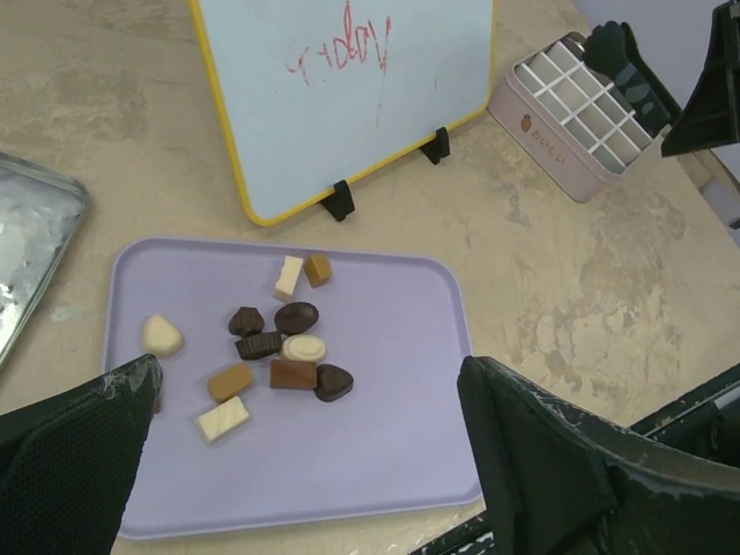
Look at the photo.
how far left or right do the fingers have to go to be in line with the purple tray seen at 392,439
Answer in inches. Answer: right: 1.8 in
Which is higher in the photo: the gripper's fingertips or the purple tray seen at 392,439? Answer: the gripper's fingertips
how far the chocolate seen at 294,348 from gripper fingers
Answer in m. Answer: 0.252 m
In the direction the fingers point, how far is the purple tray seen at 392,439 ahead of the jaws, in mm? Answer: 97 mm
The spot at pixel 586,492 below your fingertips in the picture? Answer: yes
